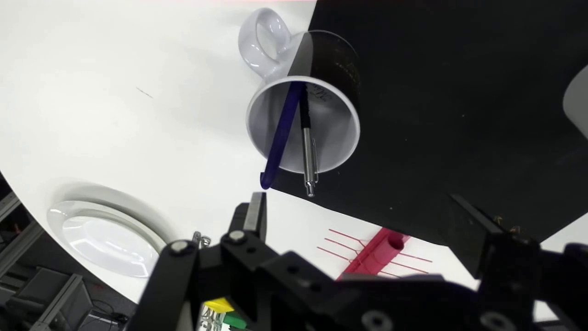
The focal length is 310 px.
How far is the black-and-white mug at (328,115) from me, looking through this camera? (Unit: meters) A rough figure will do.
The camera is 0.32 m from the black-and-white mug at (328,115).
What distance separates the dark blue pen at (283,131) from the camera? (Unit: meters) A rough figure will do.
Depth: 0.26 m.
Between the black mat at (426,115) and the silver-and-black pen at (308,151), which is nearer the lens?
I'd say the silver-and-black pen.
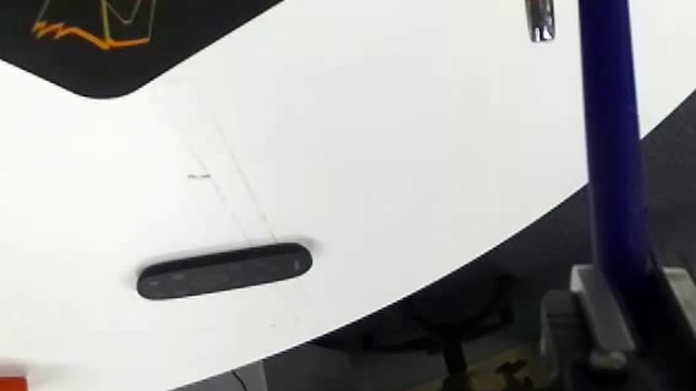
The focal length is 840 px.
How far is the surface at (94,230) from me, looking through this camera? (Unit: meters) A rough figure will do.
The camera is 0.52 m from the surface at (94,230).
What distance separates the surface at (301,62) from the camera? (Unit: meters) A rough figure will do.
Depth: 0.42 m.
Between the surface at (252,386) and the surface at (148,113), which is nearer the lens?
I'd say the surface at (148,113).
